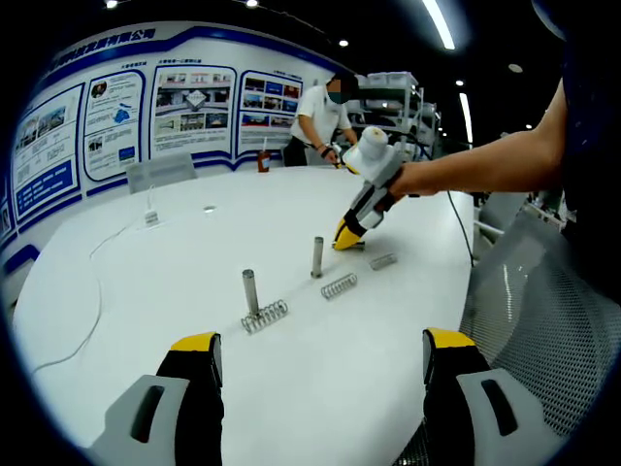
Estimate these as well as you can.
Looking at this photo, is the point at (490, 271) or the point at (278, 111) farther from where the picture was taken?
the point at (278, 111)
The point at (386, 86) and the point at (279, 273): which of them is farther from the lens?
the point at (386, 86)
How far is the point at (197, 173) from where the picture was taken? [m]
1.80 metres
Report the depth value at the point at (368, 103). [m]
2.31 metres
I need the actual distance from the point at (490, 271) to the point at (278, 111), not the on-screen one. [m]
2.60 metres
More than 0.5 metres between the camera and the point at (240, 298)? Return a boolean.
false
